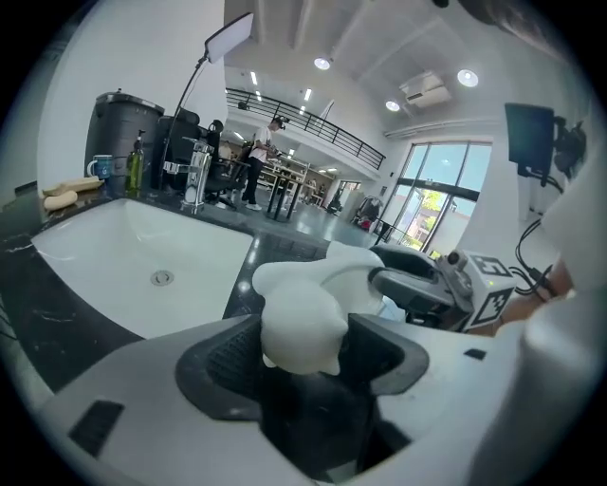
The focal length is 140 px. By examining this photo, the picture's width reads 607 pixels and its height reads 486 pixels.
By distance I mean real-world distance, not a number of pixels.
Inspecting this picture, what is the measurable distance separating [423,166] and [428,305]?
237.75 inches

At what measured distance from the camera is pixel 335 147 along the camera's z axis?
492.1 cm

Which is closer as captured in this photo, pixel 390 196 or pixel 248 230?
pixel 248 230

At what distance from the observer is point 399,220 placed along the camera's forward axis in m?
4.651

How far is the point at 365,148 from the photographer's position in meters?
5.108

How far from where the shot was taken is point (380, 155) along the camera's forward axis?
17.402 ft

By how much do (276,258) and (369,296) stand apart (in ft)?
0.617

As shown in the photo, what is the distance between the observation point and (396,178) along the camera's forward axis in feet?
15.333

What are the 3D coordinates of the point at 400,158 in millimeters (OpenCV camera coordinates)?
(3669, -3312, 4460)

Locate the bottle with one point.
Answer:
(137, 164)

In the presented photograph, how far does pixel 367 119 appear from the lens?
15.176 feet

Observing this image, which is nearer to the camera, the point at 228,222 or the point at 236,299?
the point at 236,299

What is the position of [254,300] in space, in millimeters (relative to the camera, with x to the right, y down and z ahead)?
(-65, 72, 170)

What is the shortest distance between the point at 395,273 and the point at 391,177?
20.894 feet

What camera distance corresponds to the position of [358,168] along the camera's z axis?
5397 mm

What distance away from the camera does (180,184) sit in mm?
1066

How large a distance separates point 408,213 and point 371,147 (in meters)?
3.182

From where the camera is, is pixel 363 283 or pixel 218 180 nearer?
pixel 363 283
